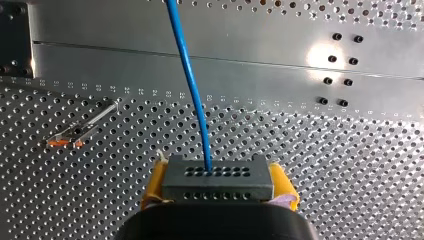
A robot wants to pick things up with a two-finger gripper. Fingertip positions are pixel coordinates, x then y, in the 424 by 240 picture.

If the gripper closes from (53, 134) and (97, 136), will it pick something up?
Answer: Yes

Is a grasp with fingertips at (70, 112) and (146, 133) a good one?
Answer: No

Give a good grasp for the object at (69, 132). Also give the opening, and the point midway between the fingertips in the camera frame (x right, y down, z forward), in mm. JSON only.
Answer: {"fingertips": [[74, 121], [76, 147]], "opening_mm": 29, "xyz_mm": [-142, 6, 313]}

